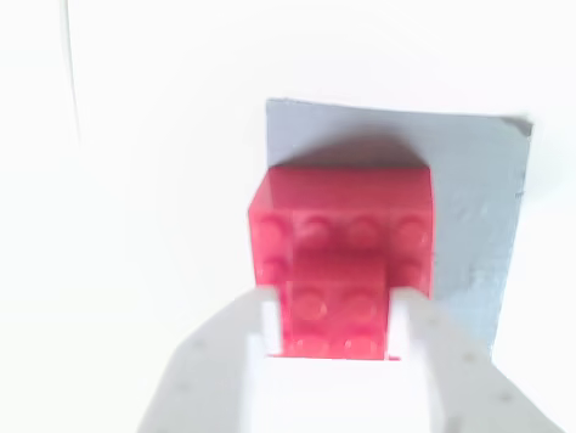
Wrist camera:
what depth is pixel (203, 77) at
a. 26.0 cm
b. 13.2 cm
b
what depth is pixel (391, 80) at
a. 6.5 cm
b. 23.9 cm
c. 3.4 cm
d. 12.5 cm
d
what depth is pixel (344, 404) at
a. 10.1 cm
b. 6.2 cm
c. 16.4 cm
c
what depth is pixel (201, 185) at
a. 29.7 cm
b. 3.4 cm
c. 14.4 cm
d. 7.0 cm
c
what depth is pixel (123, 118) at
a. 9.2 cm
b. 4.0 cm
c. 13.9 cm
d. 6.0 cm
c
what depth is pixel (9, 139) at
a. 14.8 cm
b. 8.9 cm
a
